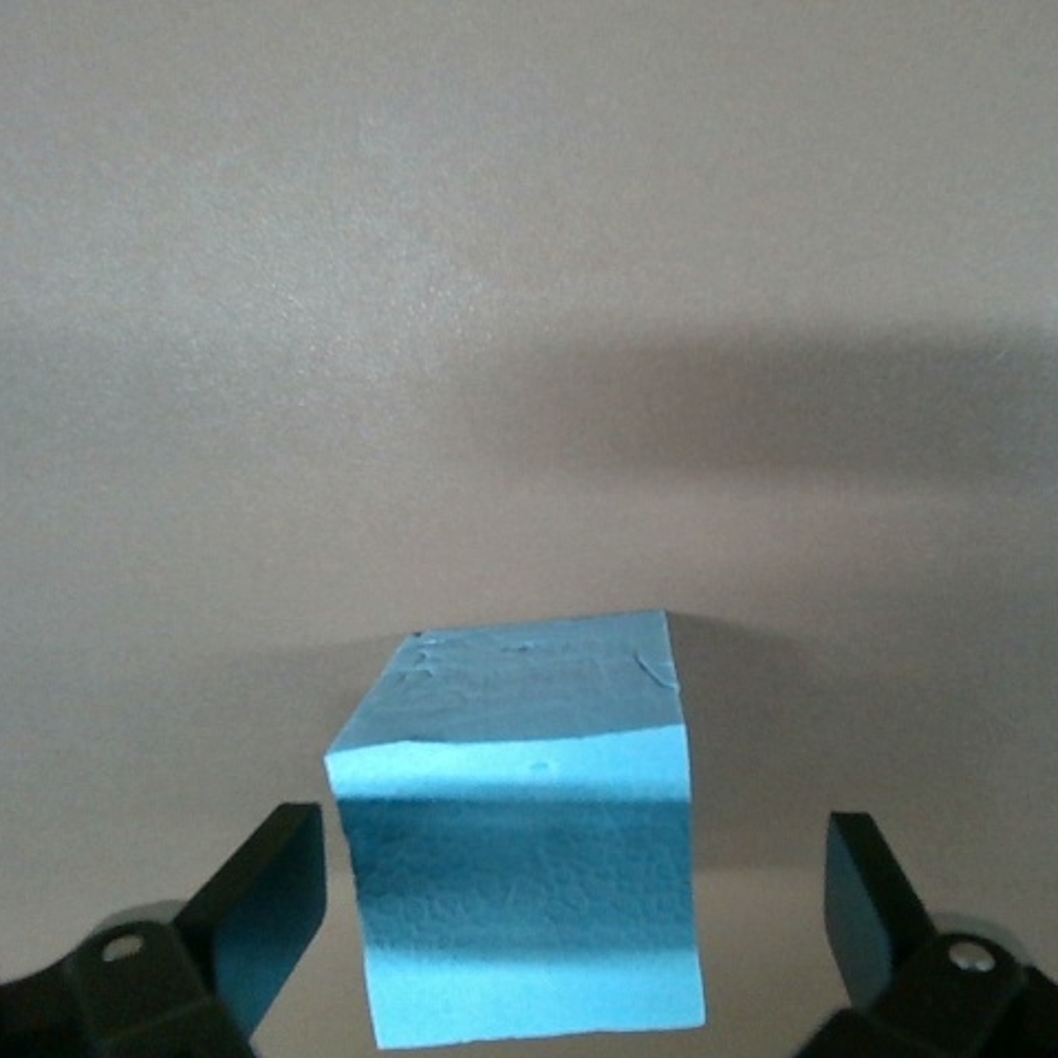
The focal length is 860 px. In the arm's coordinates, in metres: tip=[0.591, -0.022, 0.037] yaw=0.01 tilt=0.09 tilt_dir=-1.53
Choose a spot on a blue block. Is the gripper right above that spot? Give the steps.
Blue block: pixel (508, 770)
Where the gripper would land: (577, 861)
Offset right in the picture: about -0.009 m
Offset up in the picture: about 0.029 m
Picture right, in the arm's axes = (cos(yaw), sin(yaw)) = (cos(0.01), sin(0.01)) = (1.000, 0.010)
Picture up, in the arm's axes = (-sin(yaw), cos(yaw)) = (-0.010, 1.000)
Move = offset right * picture right + offset up * picture up = -0.009 * (1.000, 0.010) + 0.029 * (-0.010, 1.000) = (-0.009, 0.029) m
New position = tip + move = (0.591, -0.022) + (-0.009, 0.029) = (0.582, 0.007) m
Length of the move = sqrt((-0.009)^2 + 0.029^2) = 0.030 m
Lined up (within 0.02 m)? 0.030 >= 0.02, so no
